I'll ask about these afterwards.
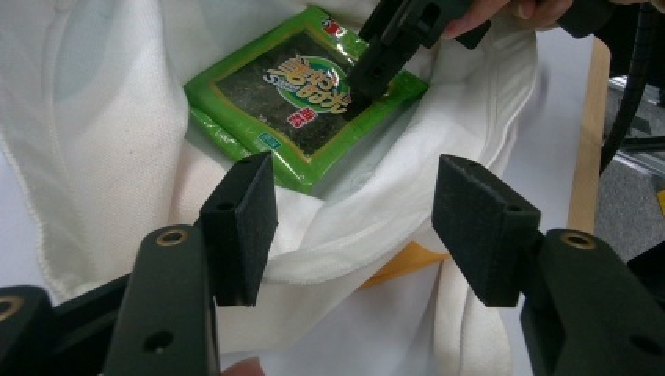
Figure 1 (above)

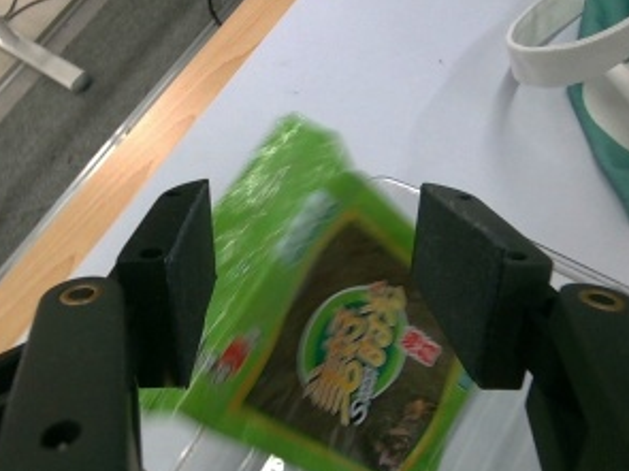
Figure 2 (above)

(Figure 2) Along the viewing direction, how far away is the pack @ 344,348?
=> Around 186 mm.
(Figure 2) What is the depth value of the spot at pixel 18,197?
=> Around 1182 mm.
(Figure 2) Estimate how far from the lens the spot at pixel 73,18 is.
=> About 1439 mm.
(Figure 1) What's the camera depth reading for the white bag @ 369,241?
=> The depth is 130 mm.
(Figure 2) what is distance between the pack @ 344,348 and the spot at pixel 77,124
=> roughly 1309 mm
